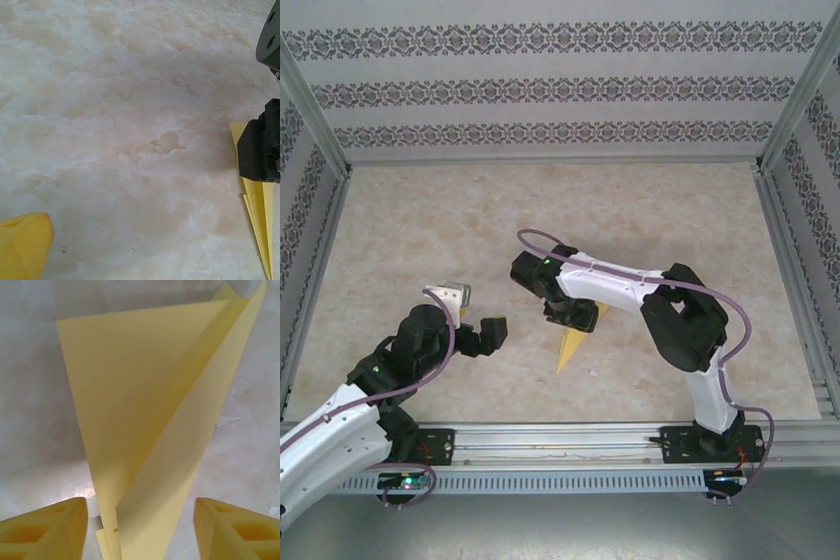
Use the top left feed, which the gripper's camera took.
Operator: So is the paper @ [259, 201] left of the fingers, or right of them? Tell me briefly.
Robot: To reach the paper @ [259, 201], the hand has to go right.
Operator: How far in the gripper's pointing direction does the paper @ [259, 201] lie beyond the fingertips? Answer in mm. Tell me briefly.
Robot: The paper @ [259, 201] lies ahead of the gripper tips, along the gripper axis, by 149 mm.
